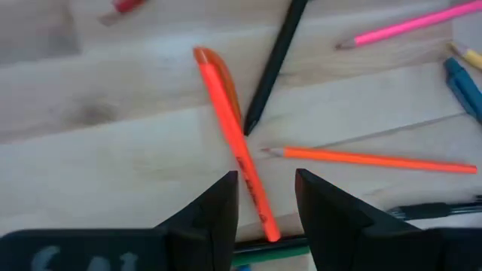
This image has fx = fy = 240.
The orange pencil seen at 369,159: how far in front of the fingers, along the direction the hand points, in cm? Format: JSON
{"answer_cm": 6.2}
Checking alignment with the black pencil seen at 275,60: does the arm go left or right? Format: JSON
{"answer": "right"}
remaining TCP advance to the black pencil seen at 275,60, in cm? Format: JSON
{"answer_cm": 7.0}
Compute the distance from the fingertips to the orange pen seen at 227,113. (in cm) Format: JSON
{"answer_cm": 6.0}
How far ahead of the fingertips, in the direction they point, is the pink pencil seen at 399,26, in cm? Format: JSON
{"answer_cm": 9.2}
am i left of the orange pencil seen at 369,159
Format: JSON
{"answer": true}
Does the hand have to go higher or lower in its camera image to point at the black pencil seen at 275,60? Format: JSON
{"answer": "up"}
